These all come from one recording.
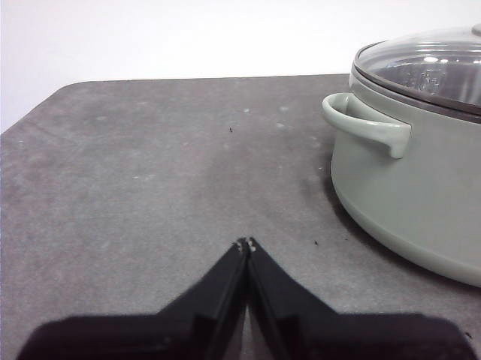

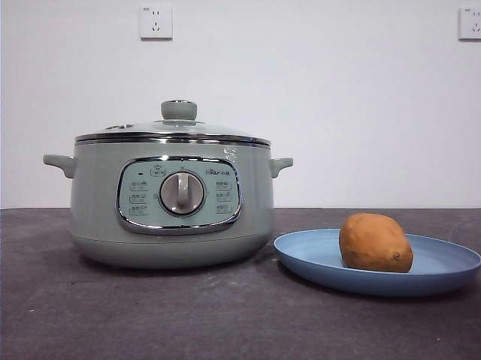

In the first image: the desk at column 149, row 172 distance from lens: 41 cm
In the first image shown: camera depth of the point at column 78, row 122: 55 cm
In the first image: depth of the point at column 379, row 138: 22 cm
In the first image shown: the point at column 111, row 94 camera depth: 67 cm
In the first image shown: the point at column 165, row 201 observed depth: 36 cm
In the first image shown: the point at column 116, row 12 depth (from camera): 68 cm
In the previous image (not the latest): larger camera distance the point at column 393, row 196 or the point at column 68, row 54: the point at column 68, row 54
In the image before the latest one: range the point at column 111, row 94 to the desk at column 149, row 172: 34 cm
